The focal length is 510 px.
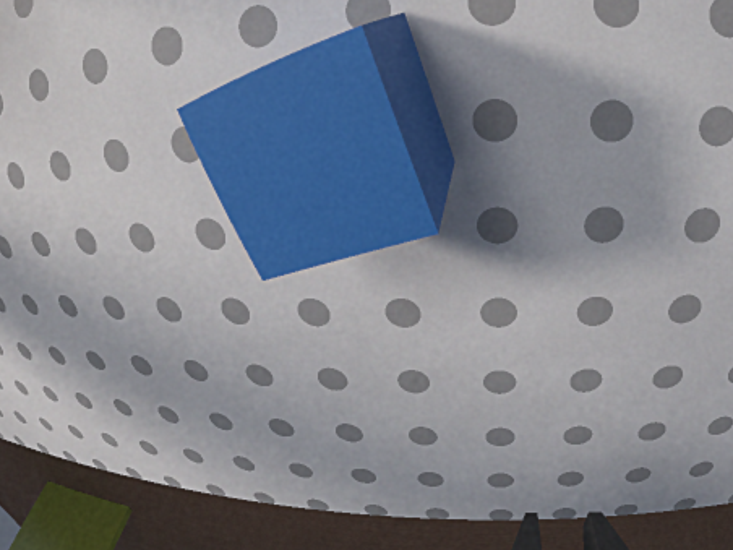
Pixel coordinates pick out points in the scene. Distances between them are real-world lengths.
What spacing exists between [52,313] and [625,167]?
247mm

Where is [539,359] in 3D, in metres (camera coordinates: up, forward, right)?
(-0.029, 0.165, 0.059)

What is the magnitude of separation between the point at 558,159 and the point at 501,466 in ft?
0.447

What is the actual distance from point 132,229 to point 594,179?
157 millimetres

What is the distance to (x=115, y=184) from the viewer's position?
0.166 m

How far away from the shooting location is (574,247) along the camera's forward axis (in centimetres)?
14.0

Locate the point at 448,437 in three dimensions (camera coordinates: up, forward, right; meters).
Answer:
(-0.066, 0.197, 0.032)

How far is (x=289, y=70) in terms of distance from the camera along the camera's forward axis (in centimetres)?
8.9

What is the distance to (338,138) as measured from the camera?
0.308ft

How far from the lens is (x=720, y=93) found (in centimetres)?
10.5

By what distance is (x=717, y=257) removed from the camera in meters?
0.129

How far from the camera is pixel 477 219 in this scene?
0.143 m

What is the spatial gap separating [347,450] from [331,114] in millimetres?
163

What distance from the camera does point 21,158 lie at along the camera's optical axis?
0.561 ft

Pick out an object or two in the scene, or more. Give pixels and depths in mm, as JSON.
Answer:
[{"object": "block", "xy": [326, 150], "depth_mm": 96}]
